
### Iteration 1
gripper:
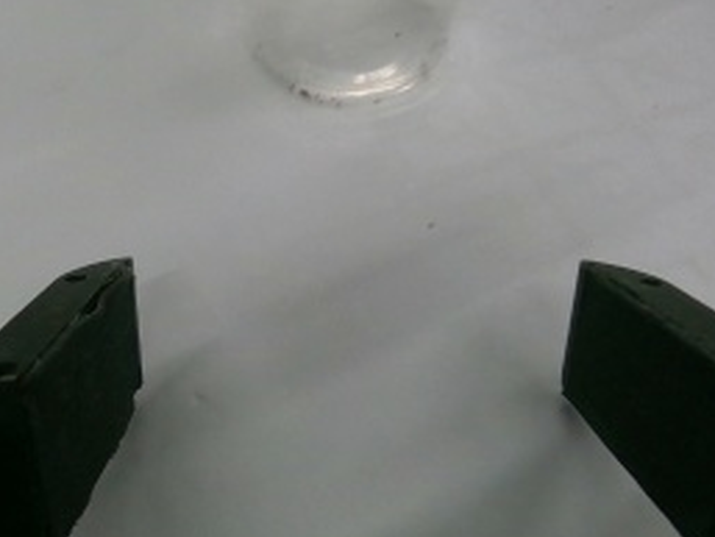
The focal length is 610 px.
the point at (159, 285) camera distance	115 mm
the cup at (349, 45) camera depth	150 mm
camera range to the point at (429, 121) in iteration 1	139 mm

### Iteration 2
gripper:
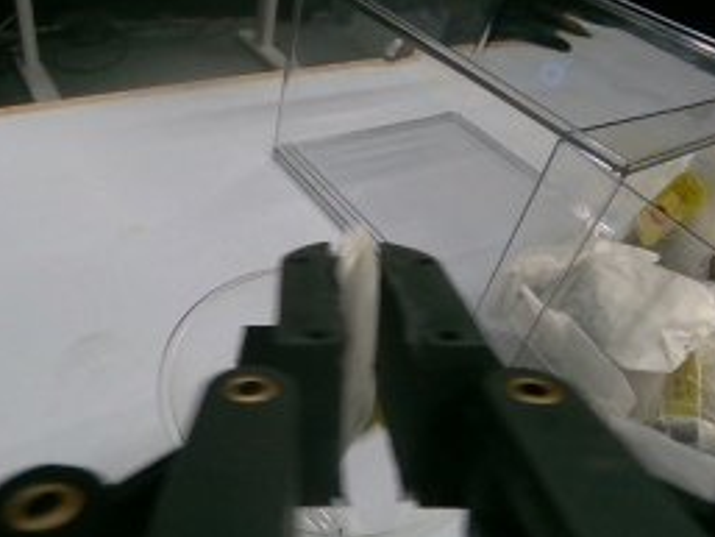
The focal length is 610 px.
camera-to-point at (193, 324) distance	133 mm
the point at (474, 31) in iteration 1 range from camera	155 mm
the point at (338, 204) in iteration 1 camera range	127 mm

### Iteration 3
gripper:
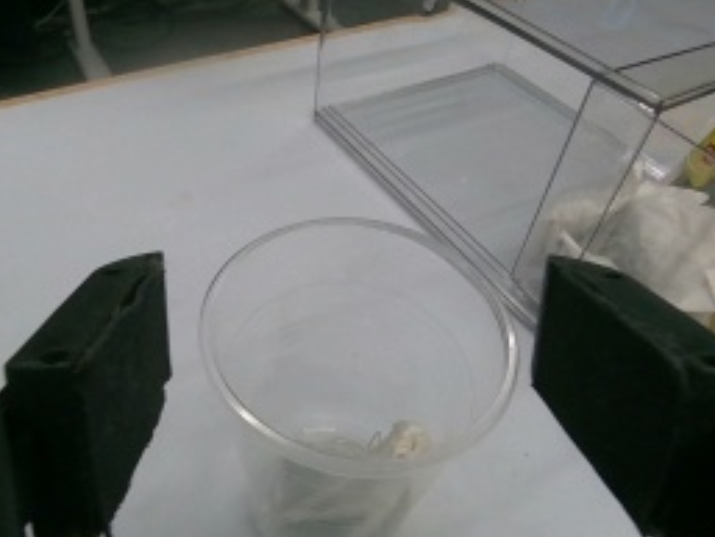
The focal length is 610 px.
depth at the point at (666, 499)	75 mm
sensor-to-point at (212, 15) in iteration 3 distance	1894 mm
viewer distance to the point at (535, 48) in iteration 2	374 mm
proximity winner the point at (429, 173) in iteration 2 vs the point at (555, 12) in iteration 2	the point at (429, 173) in iteration 2
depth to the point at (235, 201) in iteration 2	314 mm
